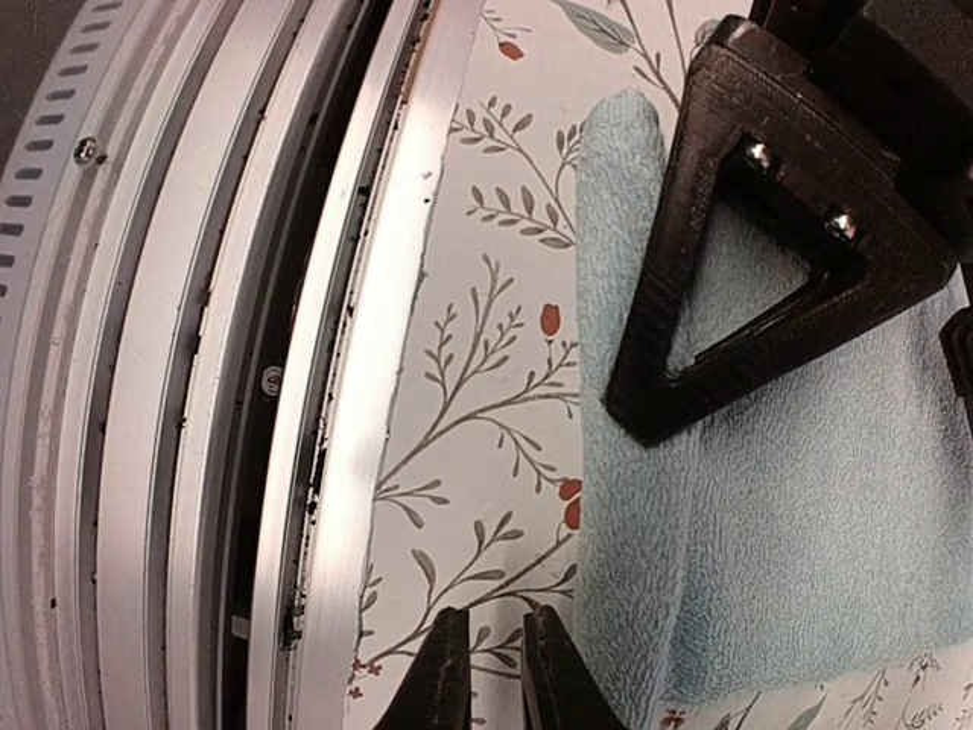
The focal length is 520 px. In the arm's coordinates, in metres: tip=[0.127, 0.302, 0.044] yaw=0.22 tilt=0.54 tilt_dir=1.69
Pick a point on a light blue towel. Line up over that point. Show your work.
Light blue towel: pixel (785, 543)
Going straight down, the gripper lands at: (486, 571)
Error right in the picture ≈ 0.086 m
Error up in the picture ≈ 0.001 m
Picture right, in the arm's axes = (cos(yaw), sin(yaw)) = (cos(0.22), sin(0.22)) = (0.976, 0.218)
Picture up, in the arm's axes = (-sin(yaw), cos(yaw)) = (-0.218, 0.976)
Move = error right × picture right + error up × picture up = 0.086 × (0.976, 0.218) + 0.001 × (-0.218, 0.976) = (0.084, 0.020) m
Target = tip + move = (0.127, 0.302) + (0.084, 0.020) = (0.211, 0.322) m
Length of the move = √(0.084² + 0.020²) = 0.086 m
Lined up before moving (within 0.02 m)? 0.086 ≥ 0.02, so no
